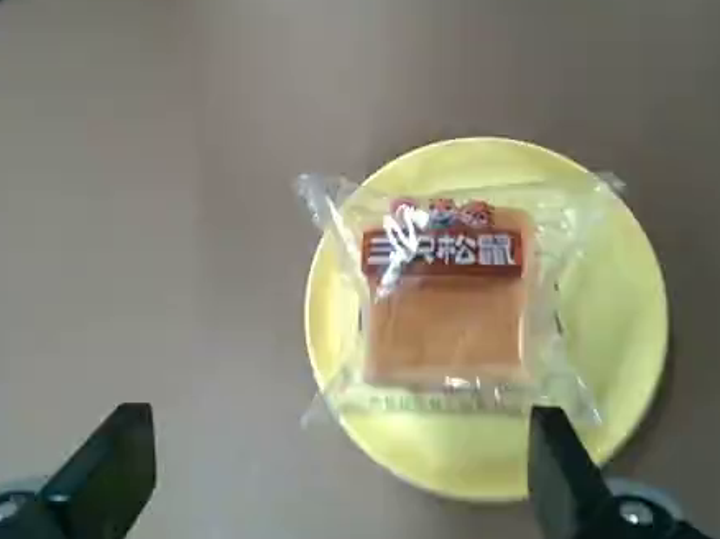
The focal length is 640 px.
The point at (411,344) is 0.099 metres above the table.
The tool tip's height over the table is 0.199 metres.
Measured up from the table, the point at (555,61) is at 0.000 metres.
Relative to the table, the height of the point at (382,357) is 0.097 metres.
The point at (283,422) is 0.000 metres above the table.
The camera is 0.358 metres above the table.
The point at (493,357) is 0.100 metres above the table.
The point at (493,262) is 0.106 metres above the table.
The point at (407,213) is 0.096 metres above the table.
